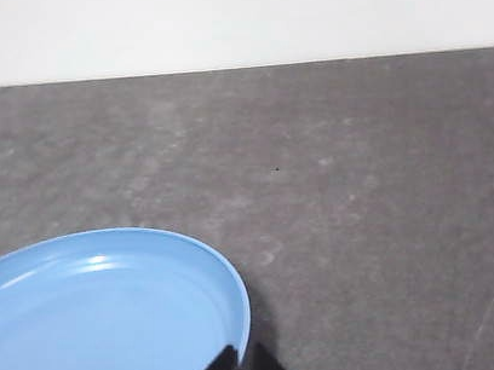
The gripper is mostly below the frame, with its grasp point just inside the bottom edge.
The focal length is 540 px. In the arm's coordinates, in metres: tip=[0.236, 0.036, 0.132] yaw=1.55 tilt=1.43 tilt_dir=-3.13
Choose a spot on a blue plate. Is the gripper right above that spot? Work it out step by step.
Blue plate: at (50, 366)
Going straight down, the gripper lands: below the picture
Gap right in the picture ≈ -0.127 m
Gap up in the picture ≈ 0.131 m
Picture right, in the arm's axes = (cos(yaw), sin(yaw)) = (cos(1.55), sin(1.55)) = (0.021, 1.000)
Picture up, in the arm's axes = (-sin(yaw), cos(yaw)) = (-1.000, 0.021)
Move = gap right * picture right + gap up * picture up = -0.127 * (0.021, 1.000) + 0.131 * (-1.000, 0.021) = (-0.134, -0.124) m
New position = tip + move = (0.236, 0.036) + (-0.134, -0.124) = (0.102, -0.088) m
Distance to move = sqrt((-0.134)^2 + (-0.124)^2) = 0.183 m
Lined up (within 0.02 m)? 0.183 >= 0.02, so no
